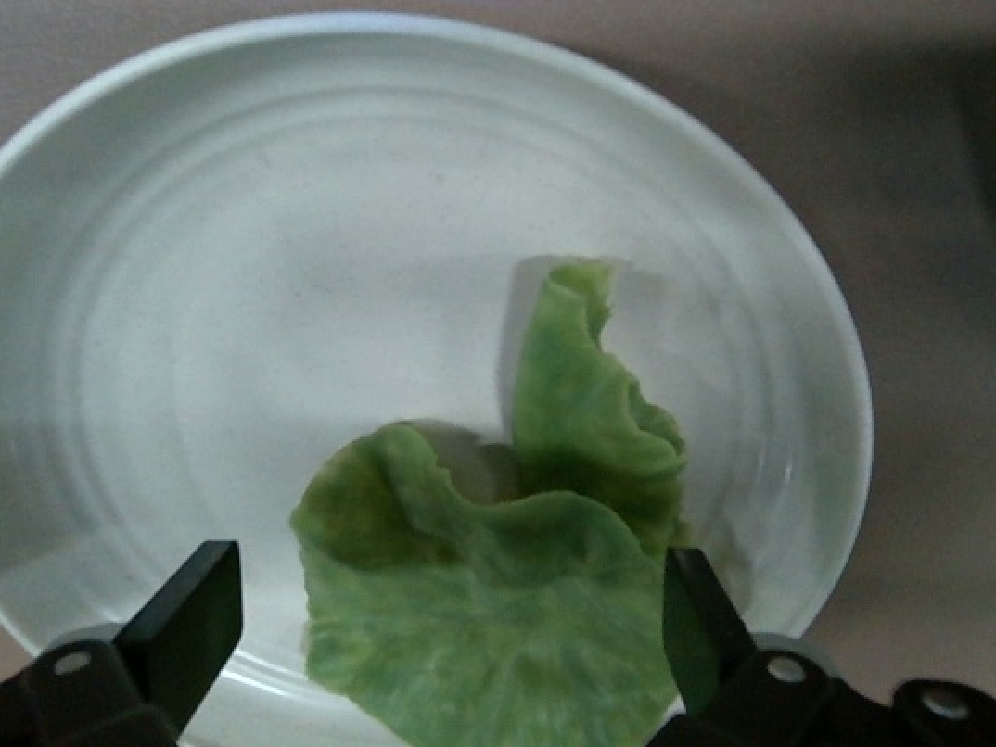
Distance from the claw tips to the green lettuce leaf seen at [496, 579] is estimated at 0.011 metres.
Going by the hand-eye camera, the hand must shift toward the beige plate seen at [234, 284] up.
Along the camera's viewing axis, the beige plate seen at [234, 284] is 0.152 metres out.
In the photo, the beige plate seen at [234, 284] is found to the left of the gripper.
